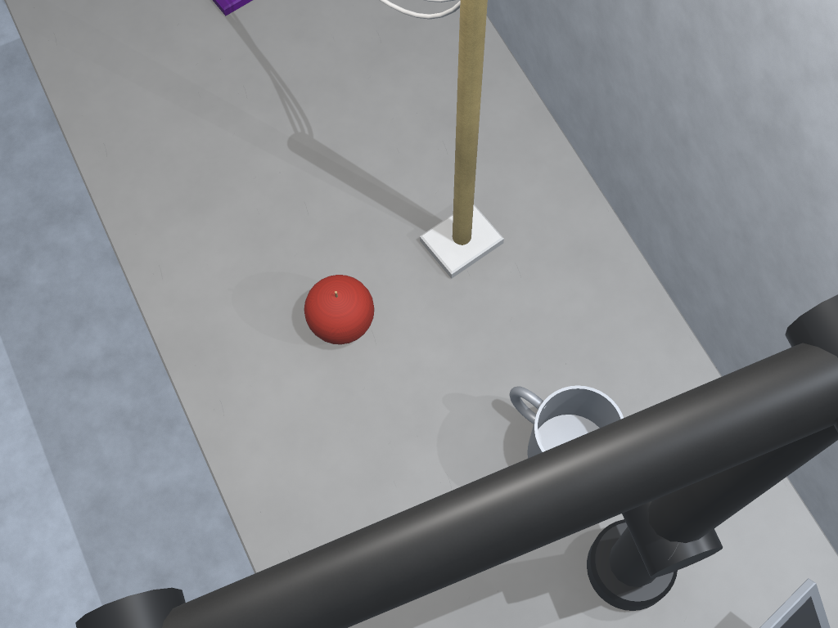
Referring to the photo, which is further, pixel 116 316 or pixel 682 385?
pixel 116 316

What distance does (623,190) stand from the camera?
166.5 centimetres

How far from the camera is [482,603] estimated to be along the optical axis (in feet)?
3.476

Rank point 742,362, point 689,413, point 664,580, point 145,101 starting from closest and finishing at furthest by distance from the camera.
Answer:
point 689,413
point 664,580
point 145,101
point 742,362

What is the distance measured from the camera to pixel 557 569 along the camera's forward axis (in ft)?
3.515

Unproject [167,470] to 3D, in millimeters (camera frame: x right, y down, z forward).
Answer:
(-420, 261, 1849)

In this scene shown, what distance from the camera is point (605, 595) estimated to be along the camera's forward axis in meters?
1.038

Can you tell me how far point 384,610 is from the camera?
2.007 feet

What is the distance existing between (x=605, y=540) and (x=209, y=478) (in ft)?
3.130

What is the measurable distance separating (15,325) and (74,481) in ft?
1.031

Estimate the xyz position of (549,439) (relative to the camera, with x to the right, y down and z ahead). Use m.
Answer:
(0.132, 0.127, 1.119)

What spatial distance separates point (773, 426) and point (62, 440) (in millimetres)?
1515

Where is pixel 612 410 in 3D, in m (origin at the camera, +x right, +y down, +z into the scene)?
(0.185, 0.092, 1.058)

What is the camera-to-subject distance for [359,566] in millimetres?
601

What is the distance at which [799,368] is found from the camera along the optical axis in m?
0.591

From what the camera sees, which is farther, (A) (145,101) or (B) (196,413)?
(A) (145,101)

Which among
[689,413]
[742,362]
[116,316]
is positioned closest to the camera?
[689,413]

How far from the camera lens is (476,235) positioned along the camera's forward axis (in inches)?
47.18

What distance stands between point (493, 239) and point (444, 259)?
0.190 ft

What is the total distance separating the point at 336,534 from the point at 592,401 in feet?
0.924

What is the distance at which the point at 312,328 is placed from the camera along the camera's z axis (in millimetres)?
1131

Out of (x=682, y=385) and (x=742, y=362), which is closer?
(x=682, y=385)

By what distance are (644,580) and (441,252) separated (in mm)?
404
